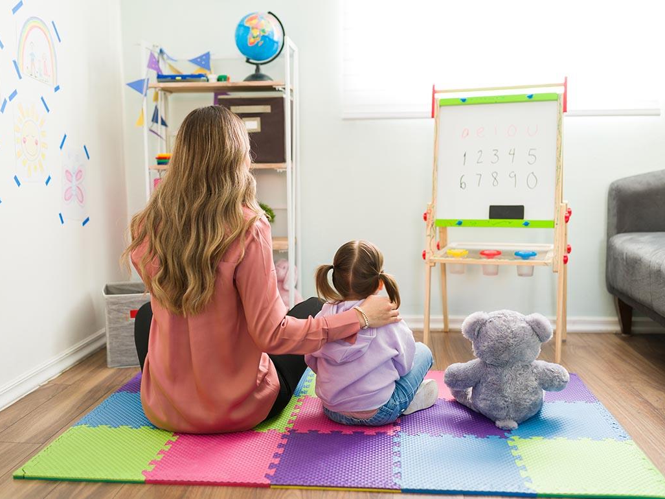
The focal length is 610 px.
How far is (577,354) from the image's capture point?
8.90 feet

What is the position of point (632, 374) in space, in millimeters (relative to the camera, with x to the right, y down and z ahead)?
(1171, 487, 2404)

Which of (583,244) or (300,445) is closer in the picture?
(300,445)

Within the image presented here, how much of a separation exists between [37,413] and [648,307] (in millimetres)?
2368

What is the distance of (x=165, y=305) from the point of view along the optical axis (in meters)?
1.62

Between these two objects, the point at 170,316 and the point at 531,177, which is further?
the point at 531,177

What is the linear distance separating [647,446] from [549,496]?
466 mm

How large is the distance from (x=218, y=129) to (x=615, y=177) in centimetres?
223

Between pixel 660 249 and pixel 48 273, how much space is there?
8.07 ft

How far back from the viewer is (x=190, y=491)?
1485 mm

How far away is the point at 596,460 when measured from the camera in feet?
5.28

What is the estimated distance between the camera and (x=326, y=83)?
10.3 feet

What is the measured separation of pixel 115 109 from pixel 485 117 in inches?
71.8

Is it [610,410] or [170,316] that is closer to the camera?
[170,316]

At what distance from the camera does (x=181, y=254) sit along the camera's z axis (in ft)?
5.14

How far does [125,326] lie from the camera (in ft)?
8.50

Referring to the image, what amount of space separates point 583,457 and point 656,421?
1.43 feet

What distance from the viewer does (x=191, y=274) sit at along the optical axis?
1.55 m

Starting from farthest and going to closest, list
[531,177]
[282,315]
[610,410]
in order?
1. [531,177]
2. [610,410]
3. [282,315]

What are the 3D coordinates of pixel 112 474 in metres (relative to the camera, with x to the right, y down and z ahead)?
(-0.56, 0.57, 1.55)

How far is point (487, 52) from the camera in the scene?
3015mm

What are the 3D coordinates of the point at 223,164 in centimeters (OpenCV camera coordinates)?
(-29, -22, 160)

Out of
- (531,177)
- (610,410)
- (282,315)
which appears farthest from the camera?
(531,177)
